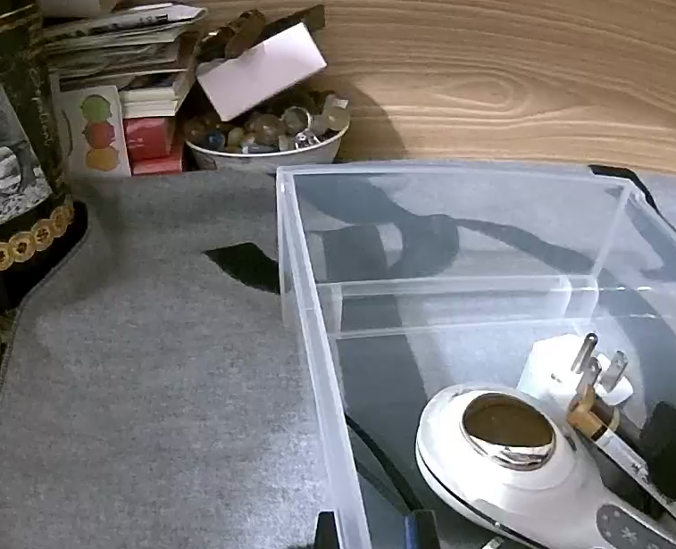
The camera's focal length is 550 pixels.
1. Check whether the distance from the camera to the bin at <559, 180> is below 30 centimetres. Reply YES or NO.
YES
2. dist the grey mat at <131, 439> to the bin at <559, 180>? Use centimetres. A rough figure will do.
About 21 centimetres
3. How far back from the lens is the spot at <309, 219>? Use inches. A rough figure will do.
About 9 inches
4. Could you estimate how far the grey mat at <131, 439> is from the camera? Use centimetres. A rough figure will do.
About 20 centimetres
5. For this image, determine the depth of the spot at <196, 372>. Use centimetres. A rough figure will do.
About 23 centimetres
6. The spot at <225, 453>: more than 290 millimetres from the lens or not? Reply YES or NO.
NO
